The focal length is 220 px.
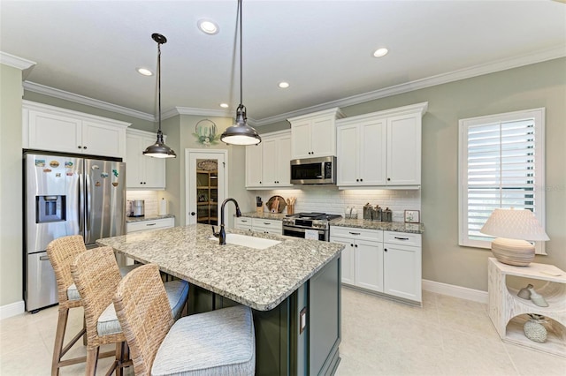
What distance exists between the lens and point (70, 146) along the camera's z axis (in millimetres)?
3057

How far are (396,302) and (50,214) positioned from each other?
4.41 meters

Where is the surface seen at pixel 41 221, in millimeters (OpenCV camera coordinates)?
(-2864, 403, 2646)

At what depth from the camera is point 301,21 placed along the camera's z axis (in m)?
1.99

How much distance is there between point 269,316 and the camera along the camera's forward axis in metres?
1.29

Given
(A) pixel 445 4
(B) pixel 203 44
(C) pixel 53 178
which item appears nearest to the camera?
(A) pixel 445 4

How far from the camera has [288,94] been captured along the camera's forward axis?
3512 mm

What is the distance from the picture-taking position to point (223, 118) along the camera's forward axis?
430cm

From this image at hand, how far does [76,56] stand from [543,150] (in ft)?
17.3

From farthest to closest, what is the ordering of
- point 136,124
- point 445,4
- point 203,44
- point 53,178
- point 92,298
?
point 136,124 → point 53,178 → point 203,44 → point 445,4 → point 92,298

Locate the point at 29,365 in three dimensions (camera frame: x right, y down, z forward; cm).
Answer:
(-205, 144, 181)

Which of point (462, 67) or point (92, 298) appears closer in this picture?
point (92, 298)

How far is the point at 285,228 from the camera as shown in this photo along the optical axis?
141 inches

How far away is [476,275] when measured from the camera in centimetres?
281

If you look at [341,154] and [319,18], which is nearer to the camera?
[319,18]

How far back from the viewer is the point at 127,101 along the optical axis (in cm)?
377

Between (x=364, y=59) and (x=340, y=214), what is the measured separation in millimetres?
2303

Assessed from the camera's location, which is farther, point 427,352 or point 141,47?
point 141,47

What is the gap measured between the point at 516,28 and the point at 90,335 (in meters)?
4.12

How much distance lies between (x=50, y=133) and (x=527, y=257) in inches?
220

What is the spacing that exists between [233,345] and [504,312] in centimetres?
259

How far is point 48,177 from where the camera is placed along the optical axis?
8.81 feet

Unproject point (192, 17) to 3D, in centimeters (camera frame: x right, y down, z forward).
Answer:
(-79, -150, 196)
